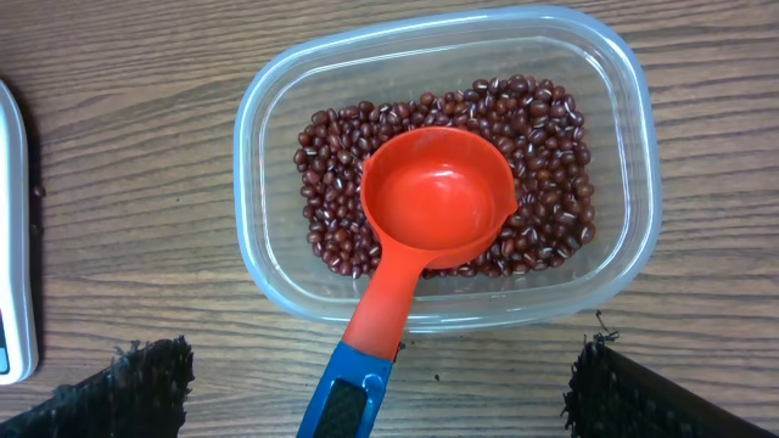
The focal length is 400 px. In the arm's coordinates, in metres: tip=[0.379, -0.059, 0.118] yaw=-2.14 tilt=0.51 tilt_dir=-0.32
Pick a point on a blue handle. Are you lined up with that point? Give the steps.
Blue handle: at (345, 392)
Going straight down, the gripper lands at: (403, 325)
Gap right in the image ≈ -0.018 m
Gap up in the image ≈ -0.021 m
Image right, in the arm's axes = (cos(yaw), sin(yaw)) = (cos(-2.14), sin(-2.14)) = (-0.539, -0.842)
Image up, in the arm's axes = (-sin(yaw), cos(yaw)) = (0.842, -0.539)
Move = gap right × image right + gap up × image up = -0.018 × (-0.539, -0.842) + (-0.021) × (0.842, -0.539) = (-0.008, 0.026) m
Goal = tip + move = (0.379, -0.059) + (-0.008, 0.026) = (0.371, -0.033) m
Length of the move = √((-0.008)² + 0.026²) = 0.027 m
Lined up (within 0.02 m)? 0.027 ≥ 0.02, so no
